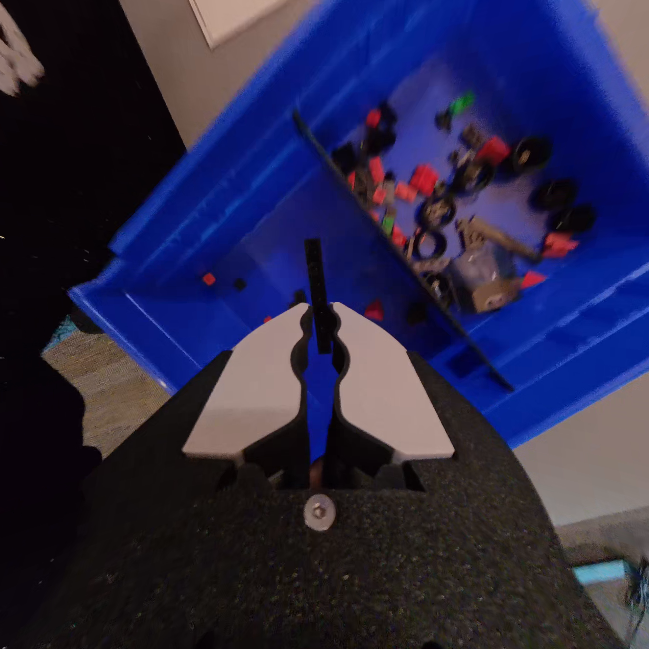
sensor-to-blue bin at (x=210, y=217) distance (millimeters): 163
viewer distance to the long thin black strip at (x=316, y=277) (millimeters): 135
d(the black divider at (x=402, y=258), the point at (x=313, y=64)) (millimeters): 99
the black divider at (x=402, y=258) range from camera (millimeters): 153
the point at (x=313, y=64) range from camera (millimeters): 123
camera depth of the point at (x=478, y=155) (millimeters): 194
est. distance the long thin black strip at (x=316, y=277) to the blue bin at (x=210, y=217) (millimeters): 81
